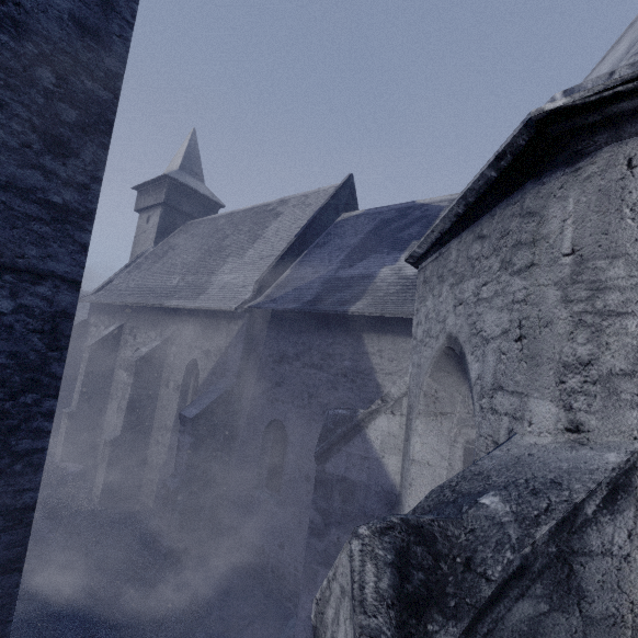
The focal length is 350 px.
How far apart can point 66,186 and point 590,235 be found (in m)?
4.55

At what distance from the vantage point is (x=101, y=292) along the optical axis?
18748 millimetres

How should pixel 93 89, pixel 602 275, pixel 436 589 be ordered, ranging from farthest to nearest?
pixel 93 89 > pixel 602 275 > pixel 436 589

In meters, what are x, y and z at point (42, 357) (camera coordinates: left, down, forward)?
(2.87, 0.40, 3.52)

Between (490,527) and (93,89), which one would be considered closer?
(490,527)

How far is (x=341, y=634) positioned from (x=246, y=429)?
9.35 meters

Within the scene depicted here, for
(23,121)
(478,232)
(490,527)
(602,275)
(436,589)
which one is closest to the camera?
(436,589)

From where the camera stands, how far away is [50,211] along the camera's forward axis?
11.6ft

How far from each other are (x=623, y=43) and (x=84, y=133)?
562 cm

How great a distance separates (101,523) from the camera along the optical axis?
10039mm

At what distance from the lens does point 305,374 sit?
30.6ft

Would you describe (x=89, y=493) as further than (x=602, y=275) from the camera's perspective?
Yes

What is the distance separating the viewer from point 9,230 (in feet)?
10.7

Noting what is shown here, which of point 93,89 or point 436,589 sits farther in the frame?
point 93,89

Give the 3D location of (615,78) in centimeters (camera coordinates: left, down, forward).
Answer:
(-147, -119, 182)

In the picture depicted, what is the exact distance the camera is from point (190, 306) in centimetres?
1186

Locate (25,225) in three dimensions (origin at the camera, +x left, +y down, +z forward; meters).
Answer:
(2.89, -0.92, 3.37)

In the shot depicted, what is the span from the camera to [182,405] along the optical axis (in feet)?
40.2

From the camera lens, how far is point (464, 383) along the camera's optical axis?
139 inches

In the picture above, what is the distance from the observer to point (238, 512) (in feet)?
32.6

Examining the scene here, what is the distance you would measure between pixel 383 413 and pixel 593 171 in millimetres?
3196

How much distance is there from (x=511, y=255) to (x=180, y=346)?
12091 mm

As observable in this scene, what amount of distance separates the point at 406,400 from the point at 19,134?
4.93 metres
